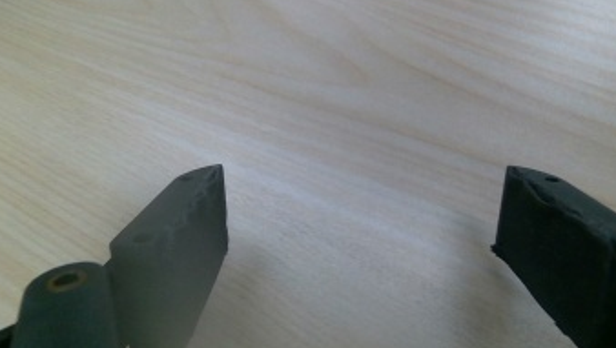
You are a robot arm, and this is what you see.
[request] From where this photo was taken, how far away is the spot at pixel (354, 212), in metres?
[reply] roughly 0.118 metres
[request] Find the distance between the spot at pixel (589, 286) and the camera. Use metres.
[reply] roughly 0.065 metres
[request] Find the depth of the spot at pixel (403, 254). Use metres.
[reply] roughly 0.111 metres
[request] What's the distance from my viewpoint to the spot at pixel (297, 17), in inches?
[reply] roughly 6.1 inches
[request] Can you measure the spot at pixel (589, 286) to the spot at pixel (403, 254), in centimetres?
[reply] roughly 5.1 centimetres
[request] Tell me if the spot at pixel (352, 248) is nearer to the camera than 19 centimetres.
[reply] yes
